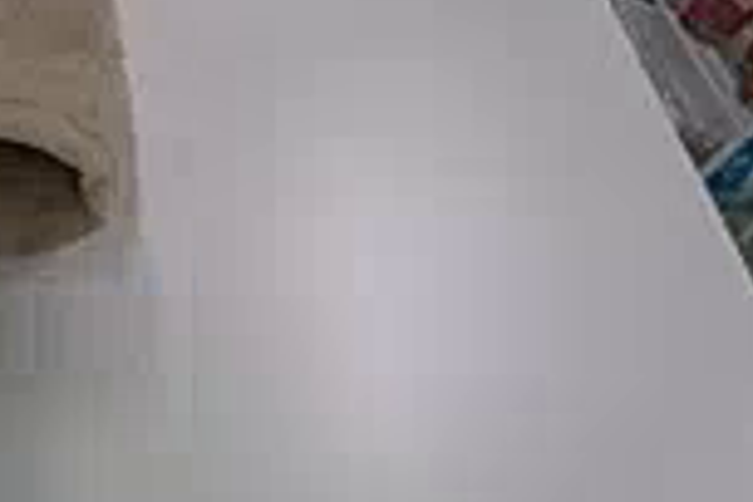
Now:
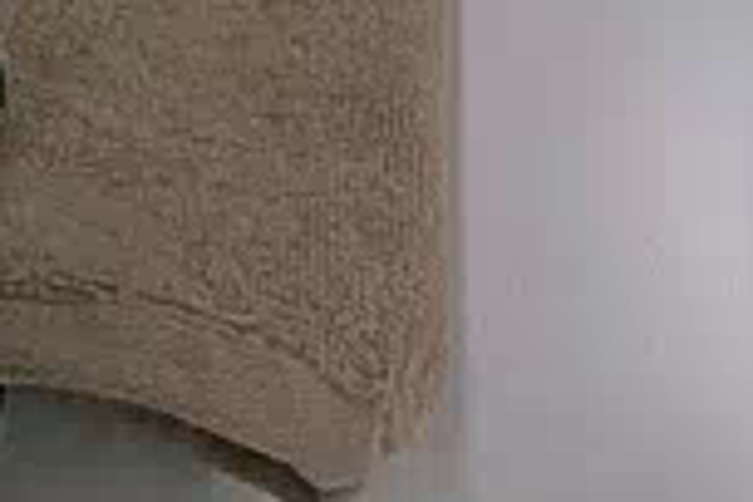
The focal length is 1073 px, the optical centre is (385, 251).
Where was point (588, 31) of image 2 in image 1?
[202, 30]
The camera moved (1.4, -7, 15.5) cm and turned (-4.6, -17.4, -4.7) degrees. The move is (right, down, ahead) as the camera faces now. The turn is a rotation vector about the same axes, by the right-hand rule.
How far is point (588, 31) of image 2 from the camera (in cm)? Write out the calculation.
Match in image 1: (202, 30)
Lens distortion: small
With the camera's turn undone = (202, 30) rotated by (4.6, 17.4, 4.7) degrees = (553, -62)
Shift in y = -62 - 31 = -93 px
Pixels from centre = -62 - 251 = -313 px
Depth = (focal length × move down - pixels from centre × move ahead) / shift = (1073 × (-7) - (-313) × 15.5) / (-93) = (-7511 - (-4851.5)) / (-93) = -2659.5 / (-93) = 28.6 cm
